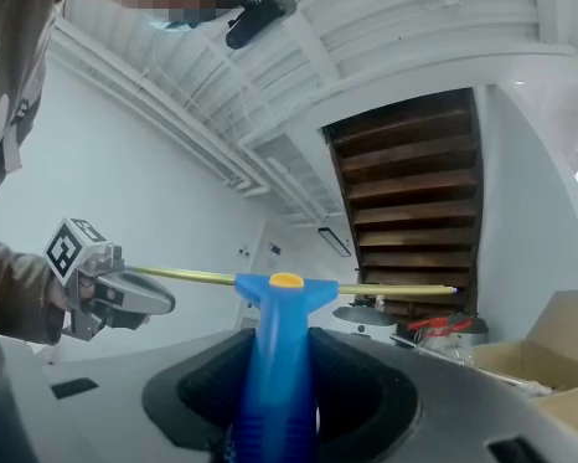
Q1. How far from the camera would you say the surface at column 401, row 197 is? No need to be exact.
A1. Roughly 162 cm from the viewpoint.

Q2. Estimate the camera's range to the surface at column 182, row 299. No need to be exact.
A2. 179 cm, roughly.

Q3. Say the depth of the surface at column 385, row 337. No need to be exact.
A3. It's about 114 cm away.

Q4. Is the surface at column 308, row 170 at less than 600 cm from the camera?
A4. Yes

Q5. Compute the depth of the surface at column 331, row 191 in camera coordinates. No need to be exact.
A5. Around 221 cm.

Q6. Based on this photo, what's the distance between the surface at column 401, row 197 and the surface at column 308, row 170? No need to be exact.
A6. The distance is about 121 cm.

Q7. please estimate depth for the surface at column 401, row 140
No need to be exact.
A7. Estimated at 139 cm.

